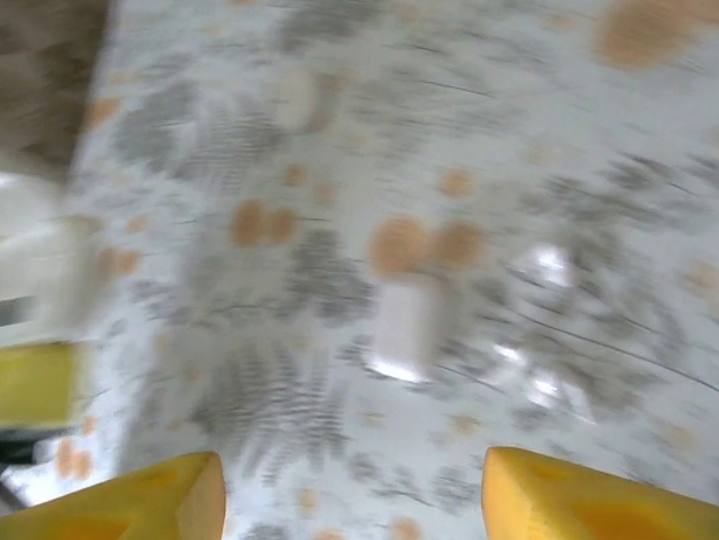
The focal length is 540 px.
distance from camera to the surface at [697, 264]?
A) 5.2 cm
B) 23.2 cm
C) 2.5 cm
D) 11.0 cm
B
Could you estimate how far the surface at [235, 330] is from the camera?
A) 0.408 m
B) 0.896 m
A
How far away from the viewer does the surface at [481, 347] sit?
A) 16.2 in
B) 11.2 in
B
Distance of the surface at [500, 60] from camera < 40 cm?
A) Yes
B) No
A
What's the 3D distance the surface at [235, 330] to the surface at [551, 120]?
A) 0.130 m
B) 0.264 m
B
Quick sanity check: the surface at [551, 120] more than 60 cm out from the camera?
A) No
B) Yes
A
